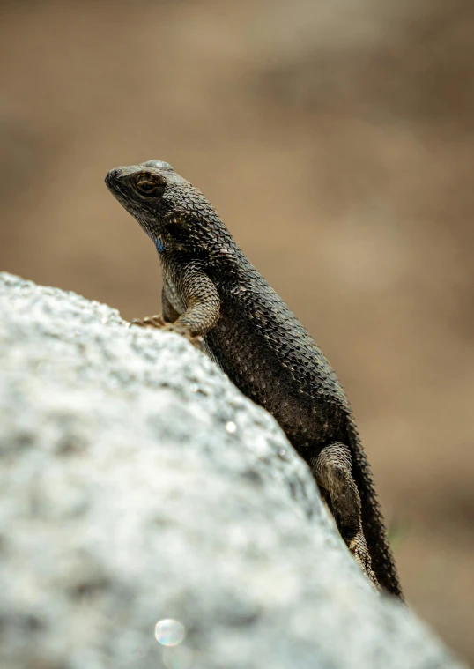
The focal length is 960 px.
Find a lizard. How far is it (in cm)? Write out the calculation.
Pixel: (257, 347)
Endpoints: (137, 164), (402, 598)
Size in pixels = √((402 − 137)² + (598 − 164)²) = 509 px
Actual size ≈ 8.8 cm
Distance from the camera = focal length × actual size / size in pixels = 960 × 8.8 / 509 = 16.6 cm
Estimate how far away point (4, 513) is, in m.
0.105
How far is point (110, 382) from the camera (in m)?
0.123
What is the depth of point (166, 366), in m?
0.128
